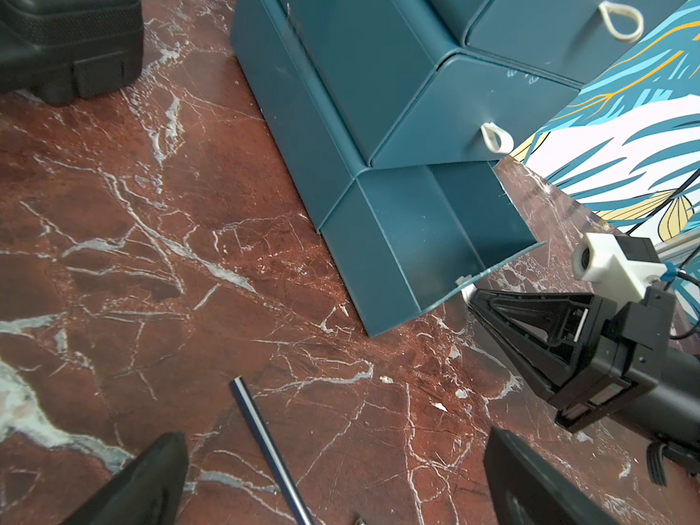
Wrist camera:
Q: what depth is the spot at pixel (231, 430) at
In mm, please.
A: 168 mm
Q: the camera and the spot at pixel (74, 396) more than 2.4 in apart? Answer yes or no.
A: Yes
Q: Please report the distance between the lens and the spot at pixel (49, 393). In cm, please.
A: 14 cm
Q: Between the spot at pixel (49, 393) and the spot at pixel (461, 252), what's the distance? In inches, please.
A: 13 in
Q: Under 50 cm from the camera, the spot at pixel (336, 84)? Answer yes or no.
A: Yes
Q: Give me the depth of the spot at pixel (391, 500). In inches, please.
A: 8 in
